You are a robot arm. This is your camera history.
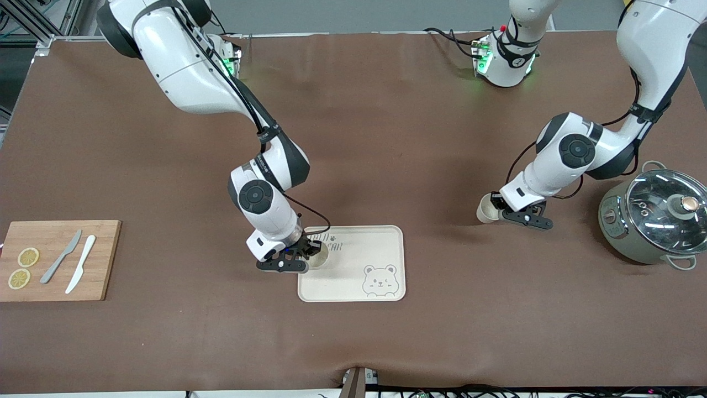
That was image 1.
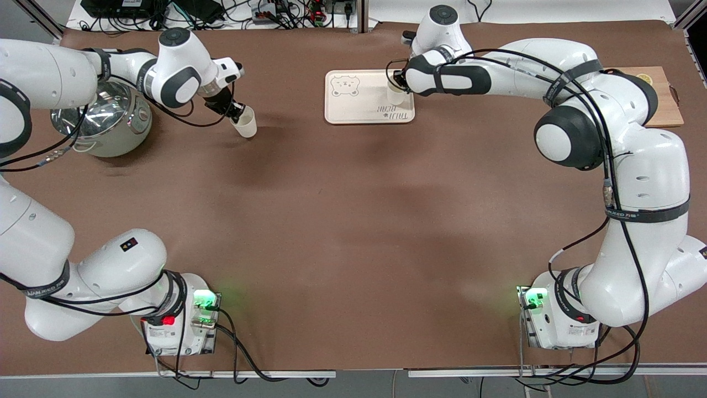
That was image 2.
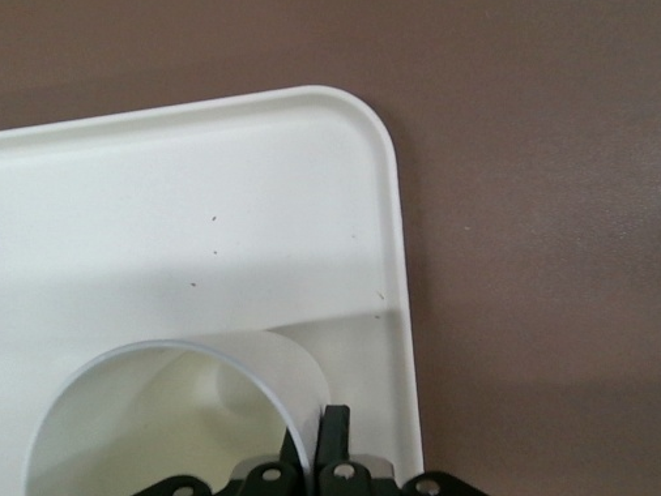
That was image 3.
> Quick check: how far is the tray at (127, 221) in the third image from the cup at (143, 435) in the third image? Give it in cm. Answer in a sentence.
The actual distance between the tray at (127, 221) in the third image and the cup at (143, 435) in the third image is close to 9.0 centimetres.
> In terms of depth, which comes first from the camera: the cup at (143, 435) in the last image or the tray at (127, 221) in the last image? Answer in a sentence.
Between the cup at (143, 435) in the last image and the tray at (127, 221) in the last image, the one closer to the camera is the cup.
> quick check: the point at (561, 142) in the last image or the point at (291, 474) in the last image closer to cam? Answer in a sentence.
Of the two, the point at (561, 142) in the last image and the point at (291, 474) in the last image, the one nearest the camera is the point at (291, 474) in the last image.
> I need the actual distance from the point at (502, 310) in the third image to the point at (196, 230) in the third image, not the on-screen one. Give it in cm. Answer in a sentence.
The estimated distance from the point at (196, 230) in the third image to the point at (502, 310) in the third image is 12.8 centimetres.
